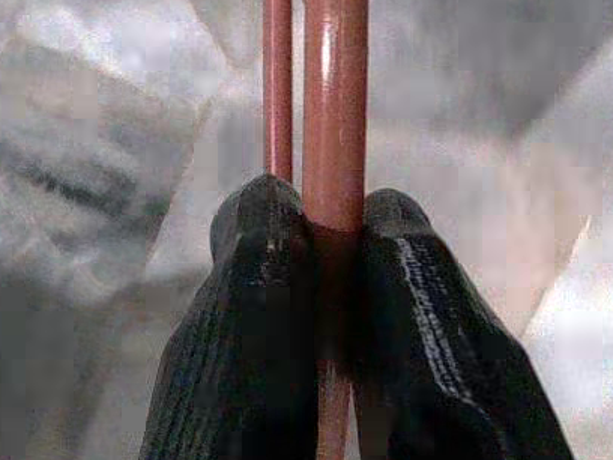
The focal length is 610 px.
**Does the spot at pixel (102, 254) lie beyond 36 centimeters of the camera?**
yes

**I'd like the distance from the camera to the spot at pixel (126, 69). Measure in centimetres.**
71.5 centimeters

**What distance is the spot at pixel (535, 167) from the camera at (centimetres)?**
75.7 centimeters

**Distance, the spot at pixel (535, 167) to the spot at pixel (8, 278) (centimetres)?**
63.8 centimeters

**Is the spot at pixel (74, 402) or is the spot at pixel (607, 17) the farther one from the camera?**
the spot at pixel (607, 17)

